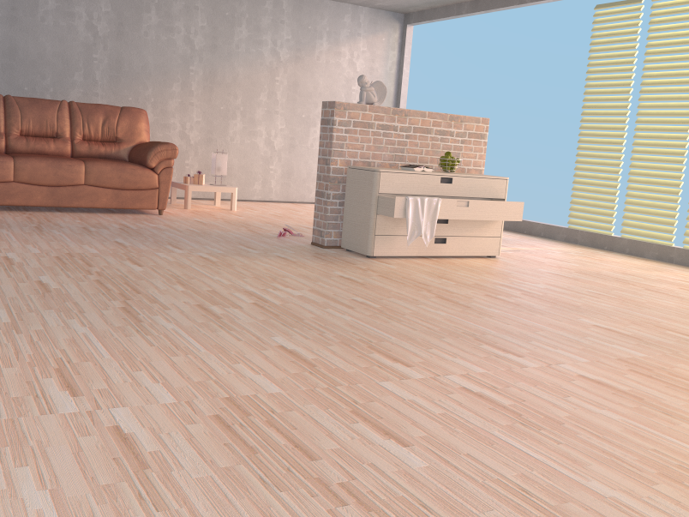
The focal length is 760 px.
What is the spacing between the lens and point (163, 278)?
393cm

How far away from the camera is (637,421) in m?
2.29

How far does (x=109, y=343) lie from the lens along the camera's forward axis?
2.66 m

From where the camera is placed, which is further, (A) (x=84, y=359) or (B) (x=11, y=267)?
(B) (x=11, y=267)

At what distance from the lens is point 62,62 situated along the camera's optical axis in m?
7.84

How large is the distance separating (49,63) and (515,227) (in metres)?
5.10

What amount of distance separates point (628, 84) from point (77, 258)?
16.2 feet

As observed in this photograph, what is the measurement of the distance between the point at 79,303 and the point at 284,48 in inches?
252

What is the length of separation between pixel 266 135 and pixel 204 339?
21.4ft

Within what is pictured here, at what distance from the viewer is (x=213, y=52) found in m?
8.61

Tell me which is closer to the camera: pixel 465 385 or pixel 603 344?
pixel 465 385

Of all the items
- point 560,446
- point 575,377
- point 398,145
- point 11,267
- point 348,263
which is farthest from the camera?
point 398,145

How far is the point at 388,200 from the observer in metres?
5.05

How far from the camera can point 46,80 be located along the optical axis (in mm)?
7799

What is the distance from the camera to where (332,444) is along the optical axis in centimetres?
192

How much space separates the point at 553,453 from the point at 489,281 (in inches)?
107

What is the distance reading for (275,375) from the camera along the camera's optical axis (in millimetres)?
2447

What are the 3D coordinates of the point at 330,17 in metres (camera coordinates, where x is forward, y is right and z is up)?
(9.24, -0.17, 2.93)

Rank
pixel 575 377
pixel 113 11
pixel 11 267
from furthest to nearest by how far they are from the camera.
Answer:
pixel 113 11 → pixel 11 267 → pixel 575 377

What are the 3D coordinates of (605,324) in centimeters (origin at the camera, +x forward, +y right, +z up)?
(367, 126, -32)

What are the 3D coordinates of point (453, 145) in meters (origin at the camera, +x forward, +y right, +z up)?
(5.95, 0.85, 0.88)

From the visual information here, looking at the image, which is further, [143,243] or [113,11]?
[113,11]

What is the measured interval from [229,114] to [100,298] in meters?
5.78
